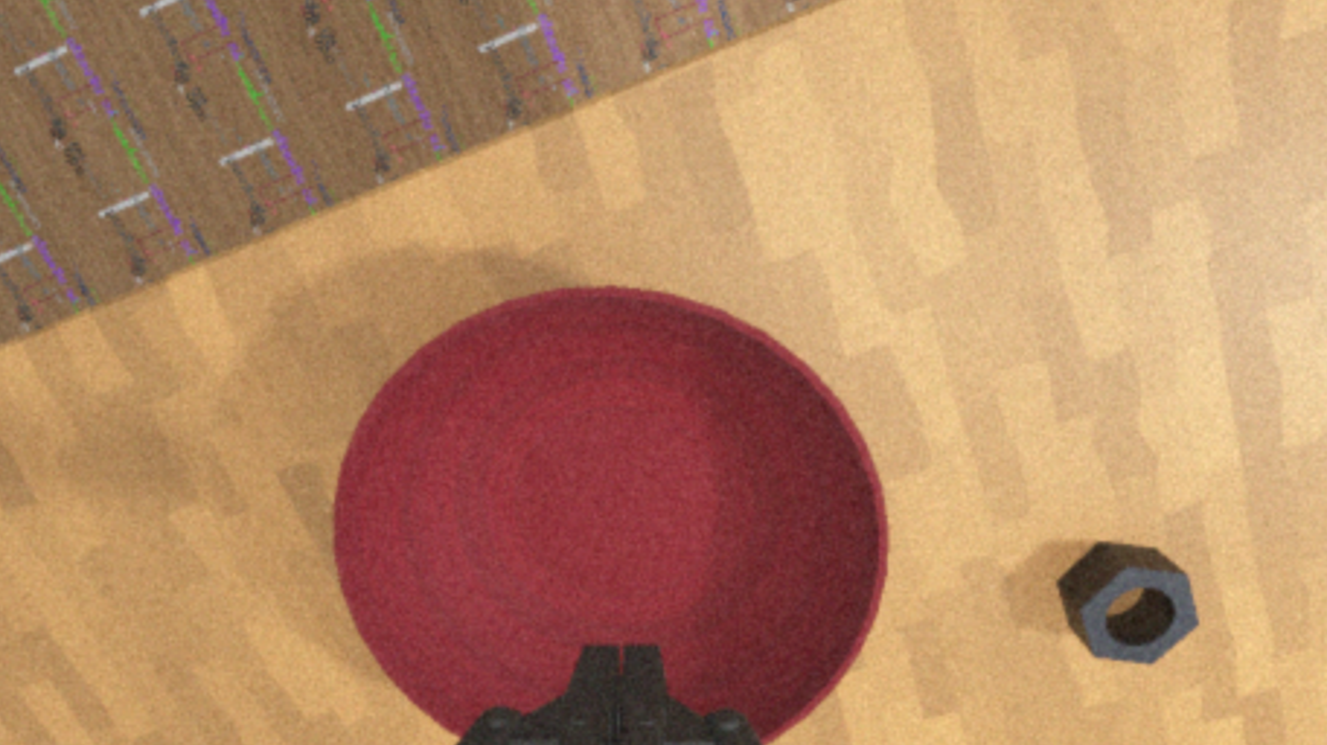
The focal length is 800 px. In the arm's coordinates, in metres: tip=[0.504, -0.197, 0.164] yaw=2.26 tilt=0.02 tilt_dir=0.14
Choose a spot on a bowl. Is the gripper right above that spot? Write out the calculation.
Bowl: at (609, 510)
Where the gripper would land: (645, 475)
Gap right in the image ~ -0.013 m
Gap up in the image ~ -0.014 m
Image right, in the arm's axes = (cos(yaw), sin(yaw)) = (cos(2.26), sin(2.26)) = (-0.636, 0.772)
Image up, in the arm's axes = (-sin(yaw), cos(yaw)) = (-0.772, -0.636)
Move = gap right * image right + gap up * image up = -0.013 * (-0.636, 0.772) + (-0.014) * (-0.772, -0.636) = (0.019, -0.001) m
Goal = tip + move = (0.504, -0.197) + (0.019, -0.001) = (0.523, -0.198) m
Length of the move = sqrt(0.019**2 + (-0.001)**2) = 0.019 m
Lined up (within 0.02 m)? 0.019 < 0.02, so yes
